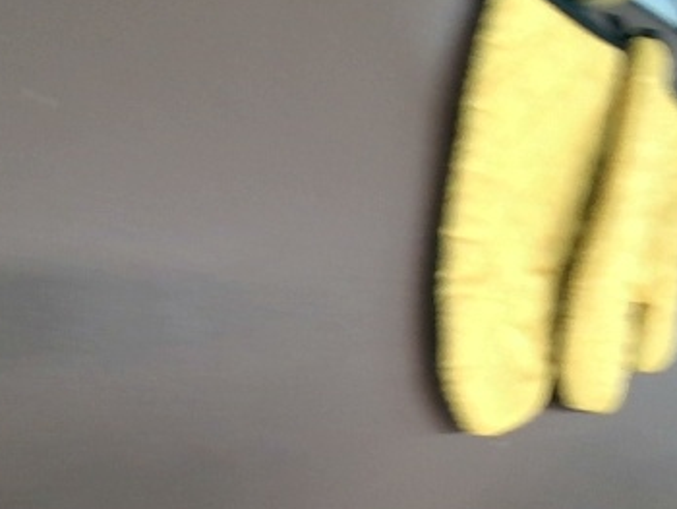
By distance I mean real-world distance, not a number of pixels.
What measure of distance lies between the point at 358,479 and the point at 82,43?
218 millimetres

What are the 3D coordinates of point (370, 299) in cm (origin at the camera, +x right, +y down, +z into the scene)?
(1.4, 2.1, 35.1)

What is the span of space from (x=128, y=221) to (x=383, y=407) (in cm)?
15.7

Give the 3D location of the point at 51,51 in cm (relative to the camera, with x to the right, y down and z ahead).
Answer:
(-9.6, -6.7, 24.8)

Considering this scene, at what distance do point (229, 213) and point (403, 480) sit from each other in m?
0.162

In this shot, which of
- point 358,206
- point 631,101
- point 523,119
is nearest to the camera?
point 358,206

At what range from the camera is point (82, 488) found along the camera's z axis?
24.7cm

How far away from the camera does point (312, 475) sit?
323 mm

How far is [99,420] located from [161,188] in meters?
0.087

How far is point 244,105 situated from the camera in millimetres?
304

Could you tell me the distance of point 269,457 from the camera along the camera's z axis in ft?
1.004

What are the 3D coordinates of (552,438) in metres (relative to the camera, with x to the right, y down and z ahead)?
(0.128, 0.112, 0.459)

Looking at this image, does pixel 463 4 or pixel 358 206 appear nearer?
pixel 358 206

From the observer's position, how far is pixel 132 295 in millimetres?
265

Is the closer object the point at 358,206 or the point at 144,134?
the point at 144,134

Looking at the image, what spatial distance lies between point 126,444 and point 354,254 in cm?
13.7

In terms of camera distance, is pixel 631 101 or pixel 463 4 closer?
pixel 463 4

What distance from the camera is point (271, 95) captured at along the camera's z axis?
12.38 inches

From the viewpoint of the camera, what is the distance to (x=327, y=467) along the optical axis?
32.9cm

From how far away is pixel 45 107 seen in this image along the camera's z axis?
246 mm

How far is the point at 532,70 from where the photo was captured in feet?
1.343

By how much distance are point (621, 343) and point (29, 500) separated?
35.8 cm

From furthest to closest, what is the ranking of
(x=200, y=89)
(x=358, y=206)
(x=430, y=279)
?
(x=430, y=279) → (x=358, y=206) → (x=200, y=89)
